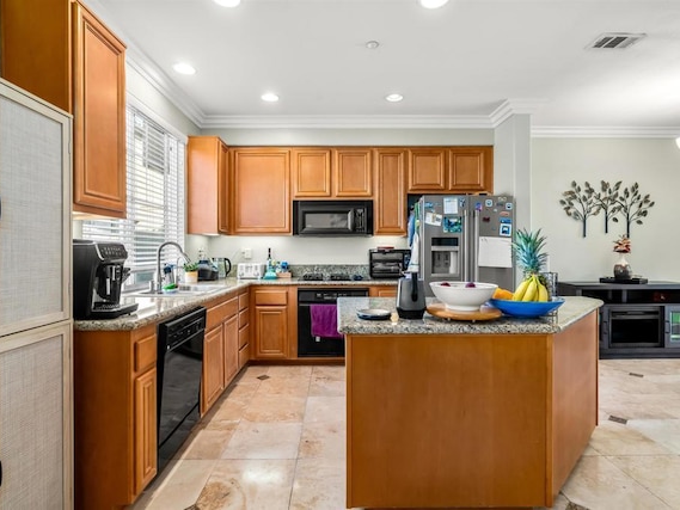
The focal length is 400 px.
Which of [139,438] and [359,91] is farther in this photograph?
[359,91]

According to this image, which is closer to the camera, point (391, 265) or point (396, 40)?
point (396, 40)

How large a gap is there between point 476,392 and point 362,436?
528 millimetres

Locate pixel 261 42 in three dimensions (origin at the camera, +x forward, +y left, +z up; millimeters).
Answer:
(2852, 558, 1504)

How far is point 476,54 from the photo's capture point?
9.99ft

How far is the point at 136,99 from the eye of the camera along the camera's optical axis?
3.06 metres

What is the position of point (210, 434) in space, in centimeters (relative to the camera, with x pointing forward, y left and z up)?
(265, 85, -118)

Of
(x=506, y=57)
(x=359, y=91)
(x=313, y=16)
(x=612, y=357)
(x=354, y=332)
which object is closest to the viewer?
(x=354, y=332)

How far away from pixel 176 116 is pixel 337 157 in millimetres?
1690

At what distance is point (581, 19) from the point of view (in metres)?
2.59

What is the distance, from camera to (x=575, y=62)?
3209 mm

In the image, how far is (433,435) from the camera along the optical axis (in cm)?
176

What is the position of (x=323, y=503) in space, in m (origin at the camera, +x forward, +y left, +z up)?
(1.93, 0.08, -1.18)

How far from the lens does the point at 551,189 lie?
16.4ft

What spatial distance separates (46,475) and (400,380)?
1.44 m

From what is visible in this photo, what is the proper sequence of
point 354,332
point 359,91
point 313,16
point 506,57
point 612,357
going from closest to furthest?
point 354,332, point 313,16, point 506,57, point 359,91, point 612,357

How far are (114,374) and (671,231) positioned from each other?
610 centimetres

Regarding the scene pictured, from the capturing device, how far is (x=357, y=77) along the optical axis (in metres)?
3.42

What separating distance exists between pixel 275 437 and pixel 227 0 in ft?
8.81

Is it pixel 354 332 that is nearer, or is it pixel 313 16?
pixel 354 332

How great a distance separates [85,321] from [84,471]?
26.0 inches

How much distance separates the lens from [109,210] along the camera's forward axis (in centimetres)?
206

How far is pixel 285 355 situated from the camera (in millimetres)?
4135
